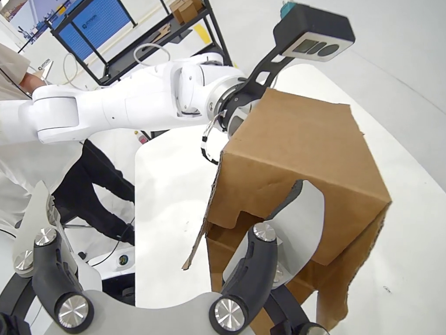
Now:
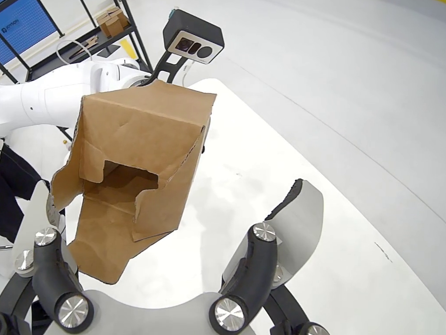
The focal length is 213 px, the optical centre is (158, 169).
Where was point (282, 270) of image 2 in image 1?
on the gripper
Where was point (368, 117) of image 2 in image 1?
out of view
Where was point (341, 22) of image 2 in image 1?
out of view
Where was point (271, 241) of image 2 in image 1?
on the gripper
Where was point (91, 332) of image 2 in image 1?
on the gripper
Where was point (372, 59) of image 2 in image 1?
out of view
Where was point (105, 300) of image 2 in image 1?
on the gripper
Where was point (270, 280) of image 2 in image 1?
on the gripper
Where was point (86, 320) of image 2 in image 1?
on the gripper
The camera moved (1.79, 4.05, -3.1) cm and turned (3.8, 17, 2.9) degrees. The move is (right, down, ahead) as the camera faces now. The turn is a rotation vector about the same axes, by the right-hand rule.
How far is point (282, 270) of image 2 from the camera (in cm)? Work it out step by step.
In image 1: it moves with the camera, so can't triangulate
Depth ≈ 7.9 cm
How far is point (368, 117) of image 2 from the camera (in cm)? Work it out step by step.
In image 1: out of view, so can't triangulate
Depth ≈ 108.8 cm
